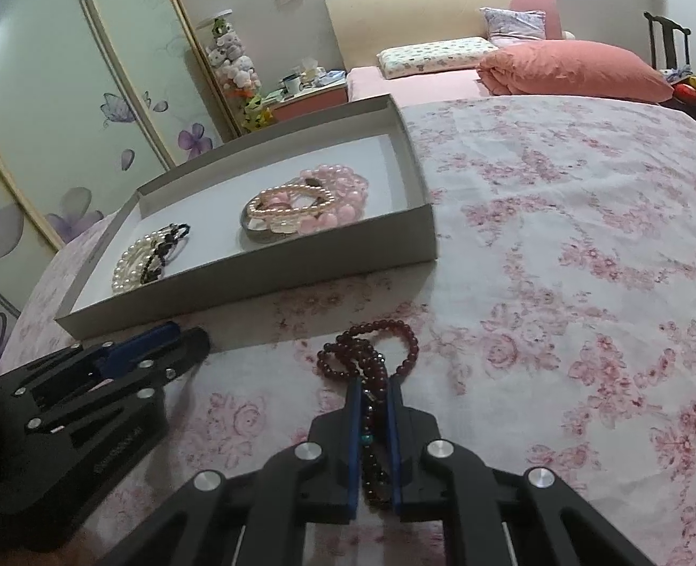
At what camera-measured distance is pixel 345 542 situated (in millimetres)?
91

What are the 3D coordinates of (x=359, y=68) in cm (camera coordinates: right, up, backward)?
(4.7, 136.3, -176.4)

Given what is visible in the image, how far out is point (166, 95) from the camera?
137.9 cm

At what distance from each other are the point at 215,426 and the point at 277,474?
0.09 meters

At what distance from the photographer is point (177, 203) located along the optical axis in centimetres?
33.9

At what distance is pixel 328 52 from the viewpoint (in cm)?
175.1

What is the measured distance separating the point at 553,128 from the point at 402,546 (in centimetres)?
33.0

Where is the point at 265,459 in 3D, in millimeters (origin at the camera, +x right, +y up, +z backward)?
(-36, -73, -121)

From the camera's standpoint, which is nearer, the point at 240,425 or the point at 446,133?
the point at 240,425

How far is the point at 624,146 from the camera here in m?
0.20

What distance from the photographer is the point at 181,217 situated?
307mm

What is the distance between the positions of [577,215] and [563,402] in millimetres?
119

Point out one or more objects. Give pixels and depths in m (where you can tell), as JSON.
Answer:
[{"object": "pink bead bracelet", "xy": [331, 201]}, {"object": "dark red bead bracelet", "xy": [369, 354]}, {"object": "floral bedspread", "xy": [588, 289], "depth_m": 0.127}, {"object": "dark bangle", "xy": [254, 228]}]

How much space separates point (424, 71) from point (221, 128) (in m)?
1.36

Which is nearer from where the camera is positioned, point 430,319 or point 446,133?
point 430,319

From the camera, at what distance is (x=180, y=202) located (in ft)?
1.11

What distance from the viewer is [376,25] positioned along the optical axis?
156.1 cm

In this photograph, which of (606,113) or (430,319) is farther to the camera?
(606,113)
